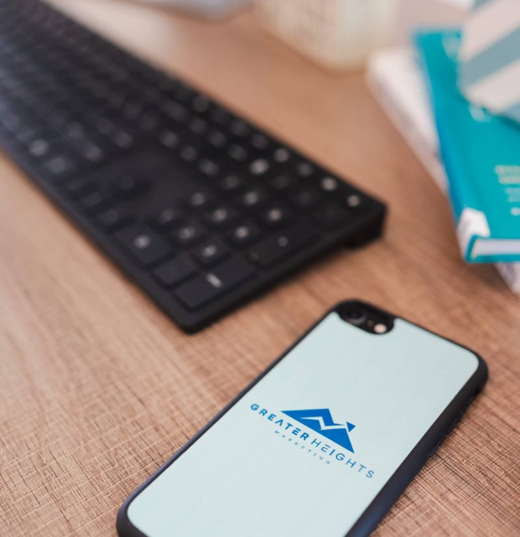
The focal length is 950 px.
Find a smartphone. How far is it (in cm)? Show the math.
Pixel: (317, 435)
Endpoints: (119, 534), (468, 350)
Size in pixels = √((468 - 119)² + (534 - 350)²) = 395 px
Actual size ≈ 13.9 cm
Distance from the camera = focal length × actual size / size in pixels = 950 × 13.9 / 395 = 33.4 cm
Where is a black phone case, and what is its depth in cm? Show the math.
Pixel: (396, 477)
Endpoints: (123, 503), (482, 386)
Size in pixels = √((482 - 123)² + (503 - 386)²) = 378 px
Actual size ≈ 13.1 cm
Distance from the camera = focal length × actual size / size in pixels = 950 × 13.1 / 378 = 32.9 cm
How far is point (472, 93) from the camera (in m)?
0.478
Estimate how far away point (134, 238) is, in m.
0.428
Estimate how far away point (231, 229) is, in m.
0.430
